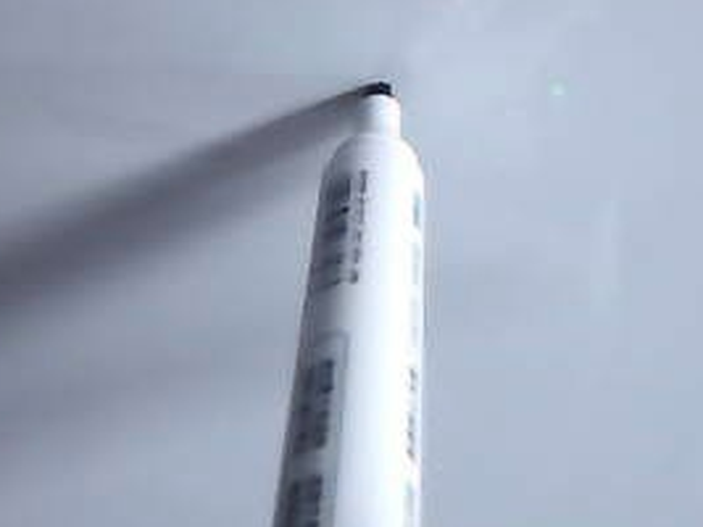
**distance from camera to the marker pen at (356, 404)?
1) 0.509 metres
2) 1.017 metres
3) 0.127 metres
4) 0.254 metres**
3

**Answer this for the image: pixel (677, 159) closer to the camera than pixel (156, 412)?
1) No
2) Yes**
2

**What's the range from the camera to pixel (677, 90)?
1) 0.306 metres
2) 0.106 metres
3) 0.180 metres**
3

